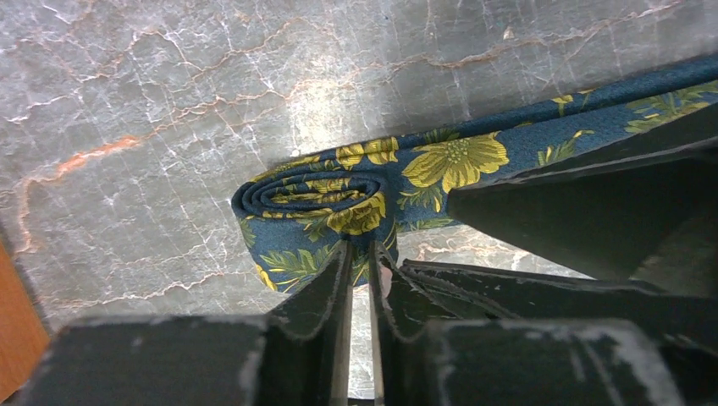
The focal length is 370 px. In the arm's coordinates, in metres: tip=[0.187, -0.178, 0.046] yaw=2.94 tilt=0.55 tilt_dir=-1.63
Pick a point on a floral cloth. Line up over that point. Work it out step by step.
Floral cloth: pixel (360, 192)
Spot straight below the gripper: (367, 215)
Gap right in the image ≈ -0.001 m
Gap up in the image ≈ 0.019 m
Image right, in the arm's axes = (cos(yaw), sin(yaw)) = (cos(2.94), sin(2.94)) = (-0.980, 0.200)
Image up, in the arm's axes = (-sin(yaw), cos(yaw)) = (-0.200, -0.980)
Move = gap right × image right + gap up × image up = -0.001 × (-0.980, 0.200) + 0.019 × (-0.200, -0.980) = (-0.003, -0.019) m
New position = tip + move = (0.187, -0.178) + (-0.003, -0.019) = (0.184, -0.197) m
Distance to move = √((-0.003)² + (-0.019)²) = 0.019 m
Lined up before moving (within 0.02 m)? 0.019 < 0.02, so yes
